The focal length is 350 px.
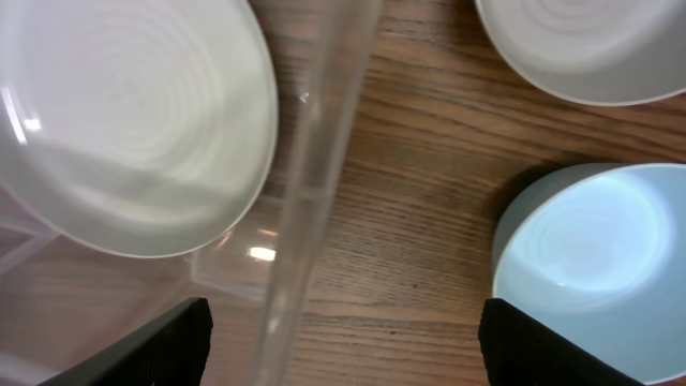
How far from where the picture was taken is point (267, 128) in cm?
18.7

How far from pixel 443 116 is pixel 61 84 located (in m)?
0.223

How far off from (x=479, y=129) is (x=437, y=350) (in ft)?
0.503

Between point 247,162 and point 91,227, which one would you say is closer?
point 247,162

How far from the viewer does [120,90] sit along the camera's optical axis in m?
0.198

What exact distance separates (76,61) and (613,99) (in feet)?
0.900

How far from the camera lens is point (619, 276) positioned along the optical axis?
205 millimetres

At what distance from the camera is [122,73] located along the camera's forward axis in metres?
0.194

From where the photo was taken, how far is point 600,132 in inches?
7.22

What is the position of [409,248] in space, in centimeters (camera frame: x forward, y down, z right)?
(21.9, 3.6, 4.4)

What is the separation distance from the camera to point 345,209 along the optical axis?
0.710 feet

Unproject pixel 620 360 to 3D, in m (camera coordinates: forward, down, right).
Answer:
(0.185, 0.091, 0.150)

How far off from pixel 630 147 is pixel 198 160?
0.237 metres

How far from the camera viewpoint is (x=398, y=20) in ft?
0.588

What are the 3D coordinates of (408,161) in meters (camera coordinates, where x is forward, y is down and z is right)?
(0.202, -0.018, 0.040)

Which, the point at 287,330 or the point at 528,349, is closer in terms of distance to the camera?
the point at 528,349

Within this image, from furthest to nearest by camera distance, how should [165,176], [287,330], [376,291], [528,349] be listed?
[287,330] > [376,291] > [165,176] > [528,349]

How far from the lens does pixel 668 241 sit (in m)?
0.192

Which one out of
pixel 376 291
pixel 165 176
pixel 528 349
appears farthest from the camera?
pixel 376 291

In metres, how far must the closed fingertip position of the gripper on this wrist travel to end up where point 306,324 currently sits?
0.167

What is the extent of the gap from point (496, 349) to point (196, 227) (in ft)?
0.590

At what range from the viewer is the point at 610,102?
0.139m

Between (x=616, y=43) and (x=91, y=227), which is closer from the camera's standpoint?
(x=616, y=43)

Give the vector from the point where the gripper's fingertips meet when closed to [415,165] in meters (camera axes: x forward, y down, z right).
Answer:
(0.107, -0.050, 0.044)

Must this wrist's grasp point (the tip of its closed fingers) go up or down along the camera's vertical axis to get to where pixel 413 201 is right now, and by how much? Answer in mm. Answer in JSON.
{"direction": "up", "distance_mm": 29}

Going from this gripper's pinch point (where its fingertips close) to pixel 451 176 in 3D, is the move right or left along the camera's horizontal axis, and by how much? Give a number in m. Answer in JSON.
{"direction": "right", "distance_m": 0.065}

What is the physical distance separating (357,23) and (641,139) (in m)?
0.162
